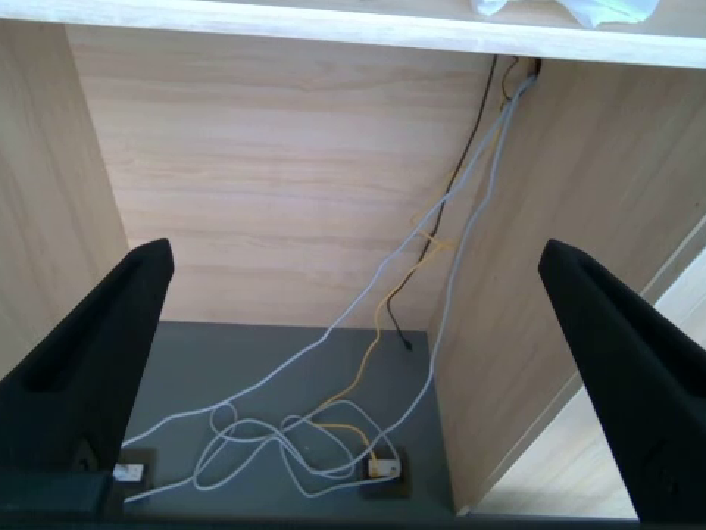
Are the camera and the point at 96,252 separated by more than 16 in?
Yes.
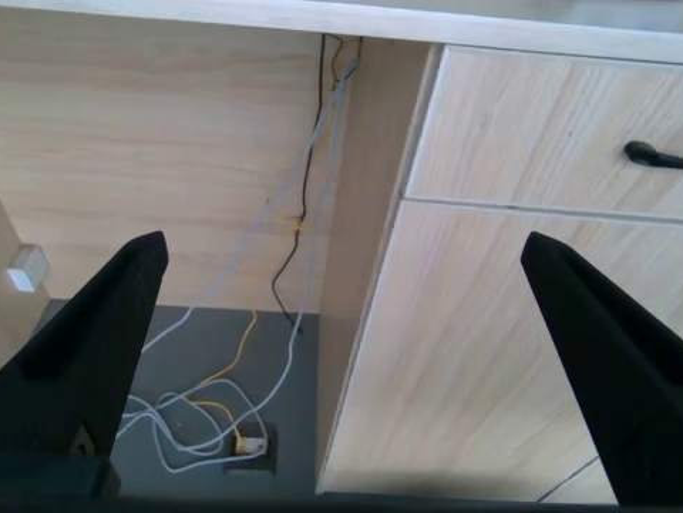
Are the camera and the point at 41,208 separated by more than 20 in?
Yes.
